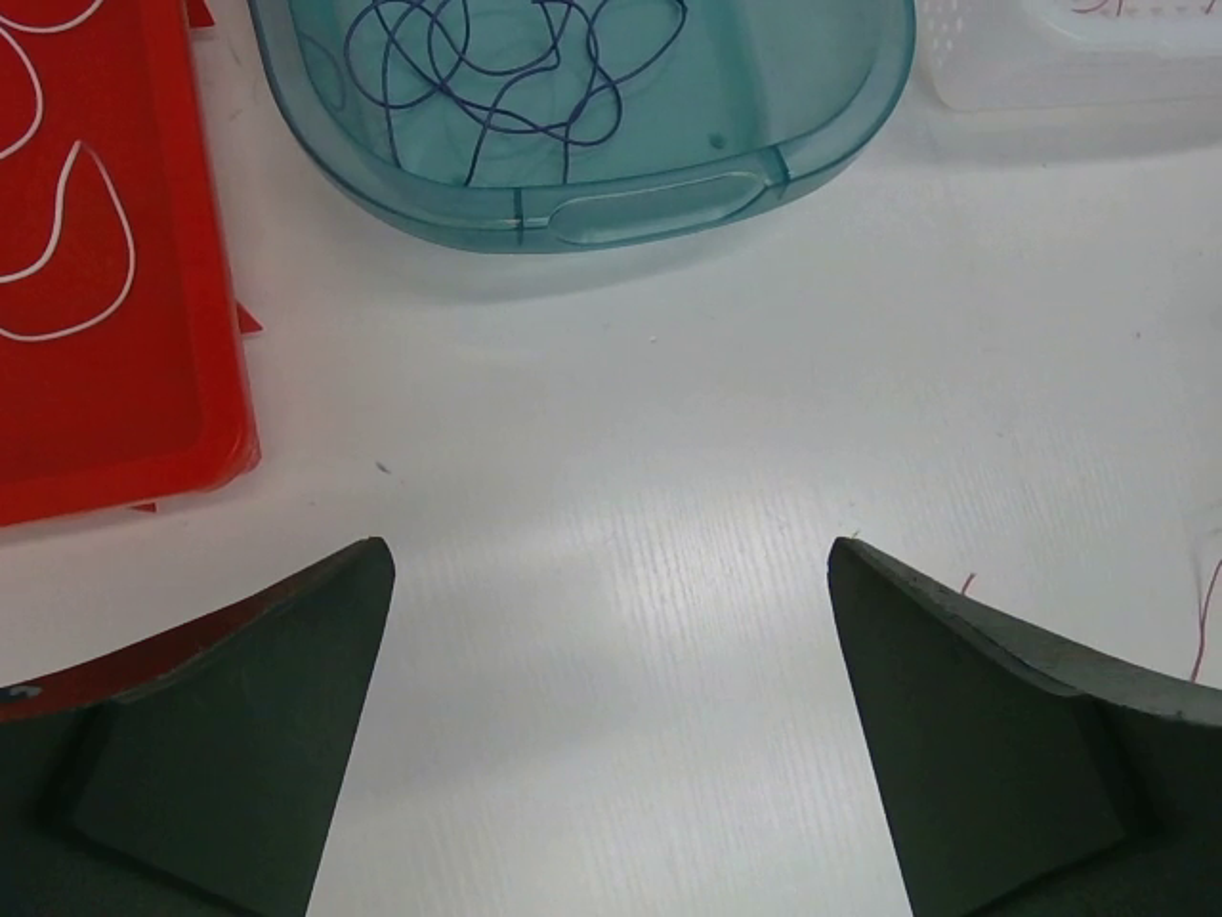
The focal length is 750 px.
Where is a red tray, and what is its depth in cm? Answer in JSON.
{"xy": [125, 411], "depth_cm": 30.8}
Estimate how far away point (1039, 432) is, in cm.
37.0
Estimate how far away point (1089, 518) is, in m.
0.367
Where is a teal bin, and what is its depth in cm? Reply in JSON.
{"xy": [489, 125], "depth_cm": 35.1}
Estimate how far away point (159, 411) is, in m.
0.310
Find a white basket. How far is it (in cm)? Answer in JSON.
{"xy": [995, 52], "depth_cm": 31.9}
